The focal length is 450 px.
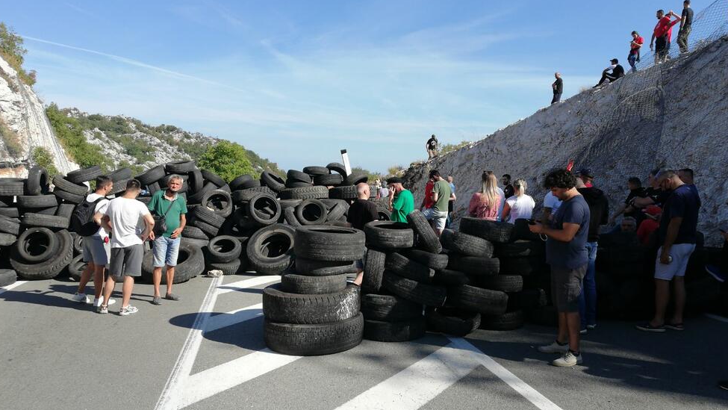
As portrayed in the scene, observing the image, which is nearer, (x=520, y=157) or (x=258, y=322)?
(x=258, y=322)

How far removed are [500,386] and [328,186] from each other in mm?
10479

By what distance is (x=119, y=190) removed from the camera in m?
10.9

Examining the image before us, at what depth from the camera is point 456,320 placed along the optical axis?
19.7 feet

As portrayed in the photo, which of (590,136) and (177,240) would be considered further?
(590,136)

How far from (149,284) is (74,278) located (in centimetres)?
173

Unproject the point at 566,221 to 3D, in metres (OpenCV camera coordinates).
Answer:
(2.27, 0.18, 5.03)

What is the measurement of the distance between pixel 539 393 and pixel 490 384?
0.46m

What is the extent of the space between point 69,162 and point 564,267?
40.2 m

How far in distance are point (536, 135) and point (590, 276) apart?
16.4 meters

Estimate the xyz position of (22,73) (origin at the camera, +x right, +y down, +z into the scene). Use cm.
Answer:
(-2434, -937, 3202)

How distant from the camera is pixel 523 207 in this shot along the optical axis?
7.98 meters

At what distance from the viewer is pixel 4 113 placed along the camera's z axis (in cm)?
2664

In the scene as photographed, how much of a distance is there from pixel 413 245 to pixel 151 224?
4044 millimetres

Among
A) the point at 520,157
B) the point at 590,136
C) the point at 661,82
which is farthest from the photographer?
the point at 520,157

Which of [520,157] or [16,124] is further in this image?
[16,124]

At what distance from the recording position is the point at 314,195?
13.4m

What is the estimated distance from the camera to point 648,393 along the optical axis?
4361mm

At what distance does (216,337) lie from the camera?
5.94 meters

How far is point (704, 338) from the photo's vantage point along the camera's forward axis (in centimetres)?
591

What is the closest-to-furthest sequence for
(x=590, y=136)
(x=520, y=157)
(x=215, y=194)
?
1. (x=215, y=194)
2. (x=590, y=136)
3. (x=520, y=157)

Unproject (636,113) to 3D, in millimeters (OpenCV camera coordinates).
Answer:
(9596, -3234, 15747)

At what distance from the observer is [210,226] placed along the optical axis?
11.2 metres
